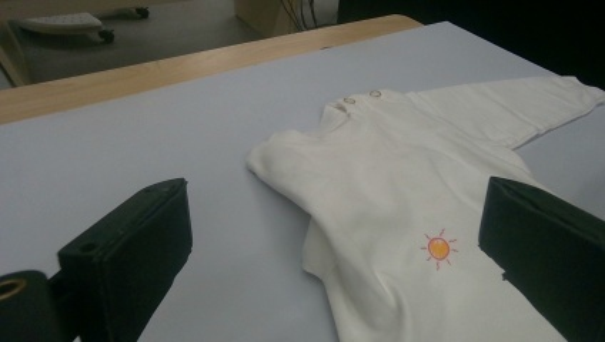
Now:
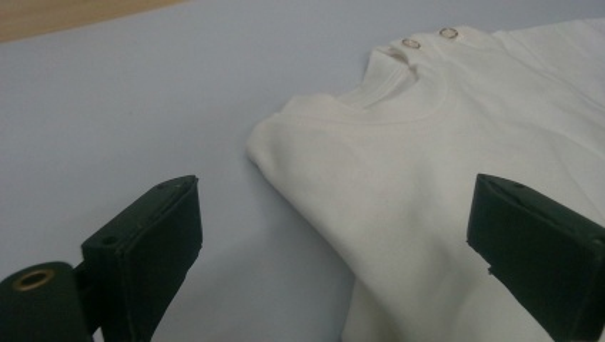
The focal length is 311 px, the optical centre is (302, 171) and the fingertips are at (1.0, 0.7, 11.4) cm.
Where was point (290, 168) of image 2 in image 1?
[272, 168]
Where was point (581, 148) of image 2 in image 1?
[451, 160]
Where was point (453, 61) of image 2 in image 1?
[375, 110]
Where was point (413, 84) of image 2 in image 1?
[347, 124]
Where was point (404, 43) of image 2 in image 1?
[345, 100]
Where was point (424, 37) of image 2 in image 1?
[358, 96]
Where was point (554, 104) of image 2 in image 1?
[438, 135]
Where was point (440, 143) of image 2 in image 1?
[360, 155]
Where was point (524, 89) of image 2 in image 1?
[420, 126]
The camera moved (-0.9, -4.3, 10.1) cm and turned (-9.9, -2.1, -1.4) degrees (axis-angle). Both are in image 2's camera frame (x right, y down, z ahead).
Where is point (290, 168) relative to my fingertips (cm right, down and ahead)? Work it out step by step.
Match in image 1: (272, 168)
Lens distortion: small
Corrected for the turn = (272, 168) rotated by (9.9, 2.1, 1.4) degrees = (284, 113)
Shift in y = 113 - 168 = -55 px
Pixels from centre = 113 - 171 = -58 px
Depth = (focal length × move down - pixels from centre × move ahead) / shift = (311 × (-4.3) - (-58) × 10.1) / (-55) = (-1337.3 - (-585.8)) / (-55) = -751.5 / (-55) = 13.7 cm
Right of the camera = (x - centre x) × depth / focal length = (290 - 302) × 13.7 / 311 = -0.5 cm
Down from the camera = (y - centre y) × depth / focal length = (168 - 171) × 13.7 / 311 = -0.1 cm
From the fingertips = (right, down, depth) - fingertips = (-0.5, -0.1, 13.7) - (1.0, 0.7, 11.4) = (-1.5, -0.8, 2.3) cm
Between the fingers? no
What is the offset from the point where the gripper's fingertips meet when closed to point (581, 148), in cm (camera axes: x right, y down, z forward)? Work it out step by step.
Match in image 1: (451, 160)
Lens distortion: small
Corrected for the turn = (451, 160) rotated by (9.9, 2.1, 1.4) degrees = (469, 109)
Shift in x = 469 - 581 = -112 px
Pixels from centre = 469 - 302 = 167 px
Depth = (focal length × move right - pixels from centre × move ahead) / shift = (311 × (-0.9) - 167 × 10.1) / (-112) = (-279.9 - 1686.7) / (-112) = -1966.6 / (-112) = 17.6 cm
Right of the camera ≈ 16.0 cm
Down from the camera ≈ -1.3 cm
From the fingertips = (right, down, depth) - fingertips = (16.0, -1.3, 17.6) - (1.0, 0.7, 11.4) = (15.0, -2.0, 6.2) cm
Between the fingers? no
